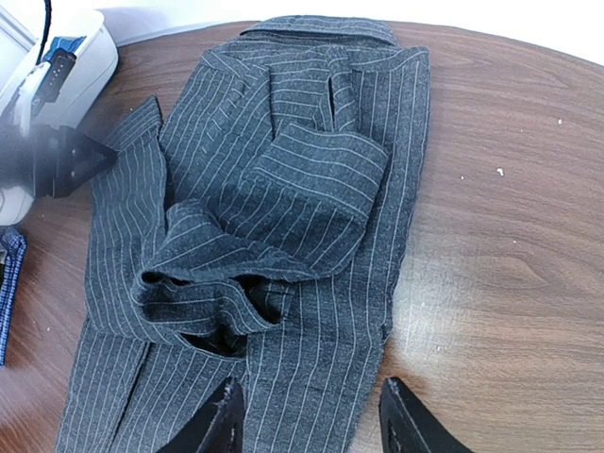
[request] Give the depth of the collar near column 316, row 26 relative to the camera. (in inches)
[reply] 11 inches.
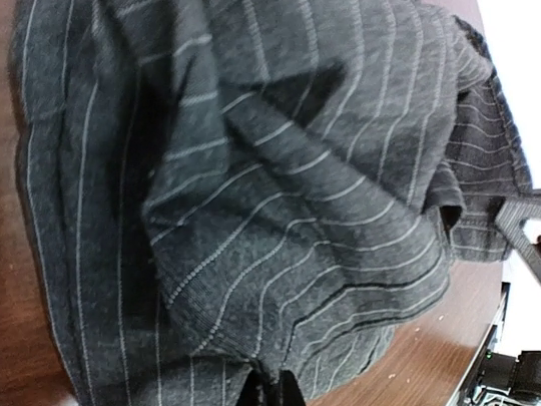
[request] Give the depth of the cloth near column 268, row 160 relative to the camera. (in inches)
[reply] 4 inches.
